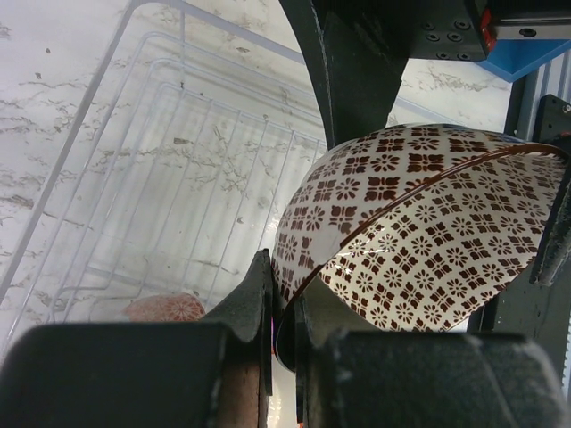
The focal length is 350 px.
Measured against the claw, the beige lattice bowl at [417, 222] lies right.
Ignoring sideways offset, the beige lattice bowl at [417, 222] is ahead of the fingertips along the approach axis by 2.3 centimetres.
